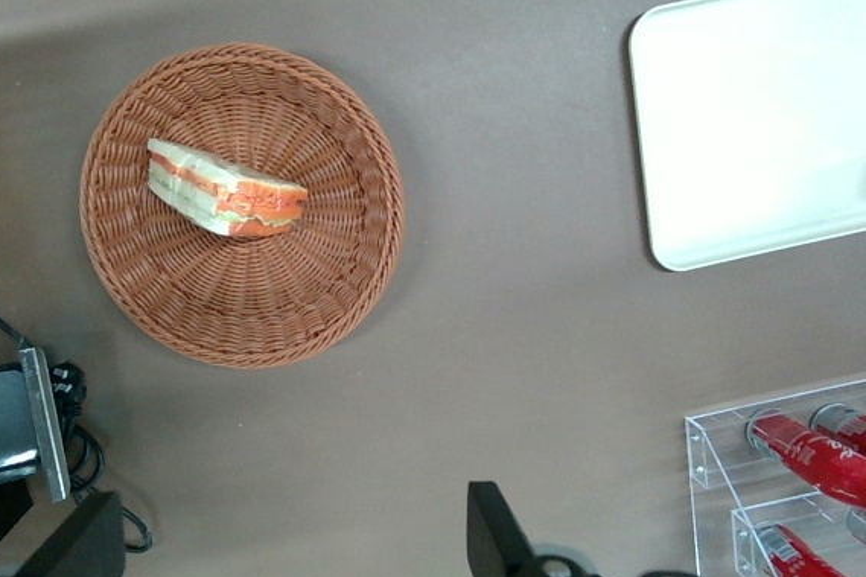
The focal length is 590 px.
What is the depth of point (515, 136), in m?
0.592
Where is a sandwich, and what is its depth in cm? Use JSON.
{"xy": [224, 189], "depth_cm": 46.0}
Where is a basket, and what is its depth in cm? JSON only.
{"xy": [244, 317], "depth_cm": 59.5}
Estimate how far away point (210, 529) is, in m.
0.663
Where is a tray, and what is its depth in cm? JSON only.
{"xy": [760, 114], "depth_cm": 59.9}
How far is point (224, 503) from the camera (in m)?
0.658
